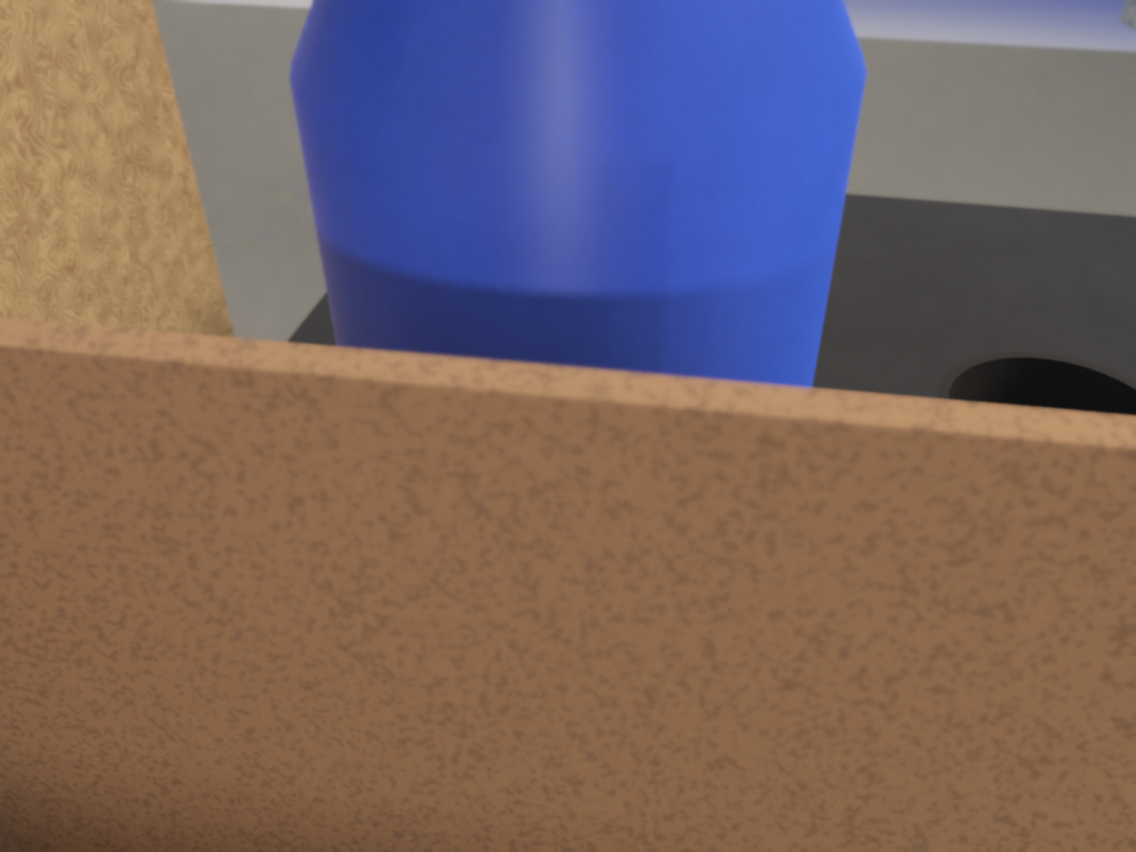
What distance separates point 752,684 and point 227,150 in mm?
3363

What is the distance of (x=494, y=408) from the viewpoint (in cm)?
10.7

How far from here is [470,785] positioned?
0.151m

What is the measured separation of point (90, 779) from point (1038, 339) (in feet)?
1.601

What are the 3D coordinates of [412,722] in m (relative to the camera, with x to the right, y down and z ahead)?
(-0.022, 0.043, 0.144)

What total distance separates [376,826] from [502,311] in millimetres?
89

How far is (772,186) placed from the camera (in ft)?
0.431

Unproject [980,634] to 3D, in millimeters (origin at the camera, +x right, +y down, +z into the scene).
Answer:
(48, 24, 115)

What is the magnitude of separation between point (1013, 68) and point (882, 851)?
4204mm

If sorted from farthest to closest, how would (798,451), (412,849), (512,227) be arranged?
(412,849) > (512,227) > (798,451)

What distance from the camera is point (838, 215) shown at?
6.00 inches

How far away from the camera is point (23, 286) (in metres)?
0.603

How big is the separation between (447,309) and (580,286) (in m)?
0.020

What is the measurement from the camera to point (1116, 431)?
9.9 centimetres

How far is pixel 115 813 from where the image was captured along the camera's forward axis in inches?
6.90

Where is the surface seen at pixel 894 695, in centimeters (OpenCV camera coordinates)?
(4.0, 3.3, 12.4)

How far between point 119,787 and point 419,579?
0.275ft

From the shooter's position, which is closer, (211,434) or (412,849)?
(211,434)

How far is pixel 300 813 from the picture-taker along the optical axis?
0.165 m

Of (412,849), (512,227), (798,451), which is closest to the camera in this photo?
(798,451)

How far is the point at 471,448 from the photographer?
0.362 feet

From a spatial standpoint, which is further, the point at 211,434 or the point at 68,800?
the point at 68,800
